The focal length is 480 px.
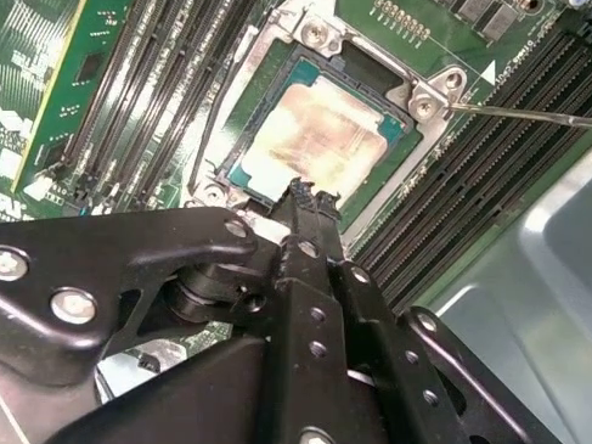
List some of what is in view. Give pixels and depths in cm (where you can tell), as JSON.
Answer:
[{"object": "thin locking lever", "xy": [556, 118]}, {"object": "cpu", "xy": [322, 138], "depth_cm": 17.5}]

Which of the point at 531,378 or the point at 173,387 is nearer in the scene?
the point at 173,387

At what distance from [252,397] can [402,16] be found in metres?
0.137

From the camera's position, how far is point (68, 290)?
6.9 cm

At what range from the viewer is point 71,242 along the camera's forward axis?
0.079 meters

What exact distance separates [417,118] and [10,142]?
152 millimetres

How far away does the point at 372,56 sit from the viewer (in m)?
0.167

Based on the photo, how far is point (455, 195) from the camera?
0.638ft

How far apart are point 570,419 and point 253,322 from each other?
111mm

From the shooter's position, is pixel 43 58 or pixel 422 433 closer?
pixel 422 433

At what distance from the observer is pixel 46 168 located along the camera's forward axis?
164 mm

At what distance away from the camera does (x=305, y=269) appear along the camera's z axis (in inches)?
4.50

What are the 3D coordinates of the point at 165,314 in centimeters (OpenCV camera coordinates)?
(-2.9, 2.0, 10.5)

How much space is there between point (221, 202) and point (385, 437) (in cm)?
12.6

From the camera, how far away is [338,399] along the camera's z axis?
0.073 metres

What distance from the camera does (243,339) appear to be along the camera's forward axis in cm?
8.4

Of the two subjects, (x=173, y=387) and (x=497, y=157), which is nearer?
(x=173, y=387)

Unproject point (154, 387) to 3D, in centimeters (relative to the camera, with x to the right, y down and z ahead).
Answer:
(-2.0, 2.3, 6.6)
